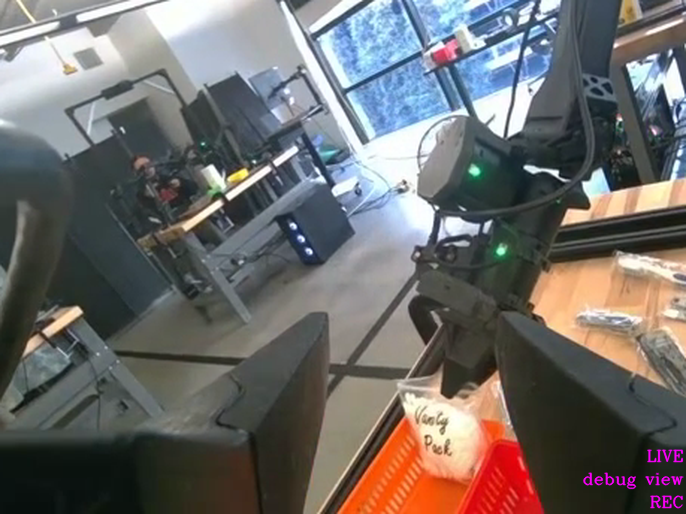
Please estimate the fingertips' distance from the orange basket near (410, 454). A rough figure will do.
Roughly 17 inches.
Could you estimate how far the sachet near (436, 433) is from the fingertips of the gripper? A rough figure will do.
Roughly 15 inches.
